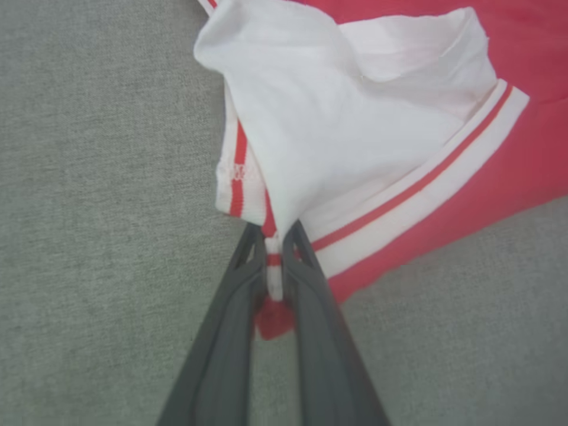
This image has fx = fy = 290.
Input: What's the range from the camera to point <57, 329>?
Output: 124 mm
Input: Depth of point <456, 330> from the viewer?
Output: 140 mm
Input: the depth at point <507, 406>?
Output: 138 mm
